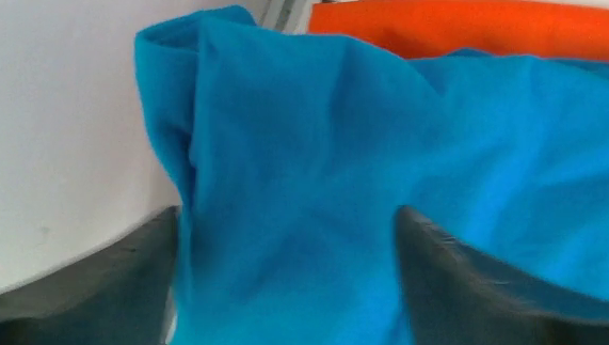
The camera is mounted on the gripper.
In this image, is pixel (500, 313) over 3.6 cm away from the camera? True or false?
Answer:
True.
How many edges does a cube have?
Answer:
Twelve
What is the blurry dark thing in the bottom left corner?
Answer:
Probably a gripper finger
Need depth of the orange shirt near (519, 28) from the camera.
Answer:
22.1 cm.
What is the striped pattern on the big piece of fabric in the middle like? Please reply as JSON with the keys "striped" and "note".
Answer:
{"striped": false, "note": "The fabric in the middle has no stripes; it is a plain, solid blue."}
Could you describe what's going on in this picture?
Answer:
A soft, plain piece of cloth in bright blue fills most of the view, with a strip of orange-red material showing behind it at the top. A pale grey surface lies along the left side. Two blurry dark shapes, probably the gripper's fingers, reach in from the bottom corners.
